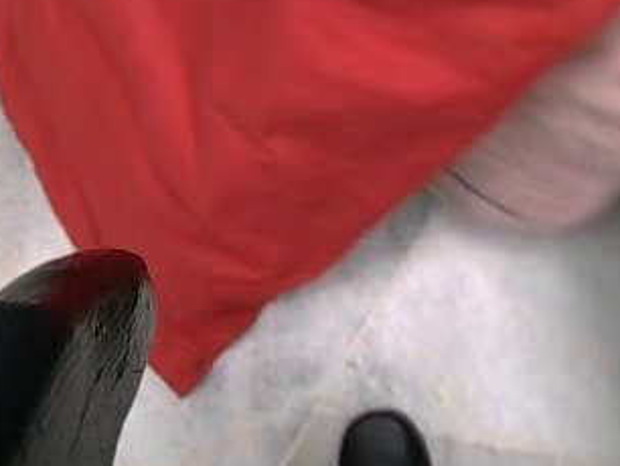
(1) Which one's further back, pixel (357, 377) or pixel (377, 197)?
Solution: pixel (357, 377)
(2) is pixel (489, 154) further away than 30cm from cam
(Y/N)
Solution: Y
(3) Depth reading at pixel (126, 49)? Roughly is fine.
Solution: 48cm
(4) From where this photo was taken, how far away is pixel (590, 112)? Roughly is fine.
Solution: 34cm
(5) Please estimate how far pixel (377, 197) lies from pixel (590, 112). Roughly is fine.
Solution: 12cm
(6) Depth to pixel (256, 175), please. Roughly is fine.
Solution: 41cm
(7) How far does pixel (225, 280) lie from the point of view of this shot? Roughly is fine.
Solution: 53cm
